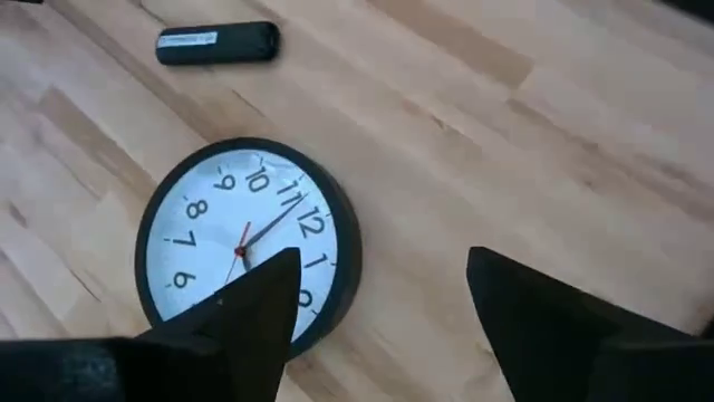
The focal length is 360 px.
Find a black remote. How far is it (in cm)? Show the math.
Position in the image: (243, 42)
Edge pixels: (217, 25), (219, 63)
Size in pixels = sqrt((219 - 217)^2 + (63 - 25)^2) = 38 px
Actual size ≈ 3.8 cm
Depth = focal length * actual size / size in pixels = 360 * 3.8 / 38 = 36.0 cm
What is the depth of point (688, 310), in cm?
26.2
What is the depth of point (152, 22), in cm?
41.9
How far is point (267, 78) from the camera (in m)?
0.37
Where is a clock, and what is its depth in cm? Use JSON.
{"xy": [249, 201], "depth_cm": 32.9}
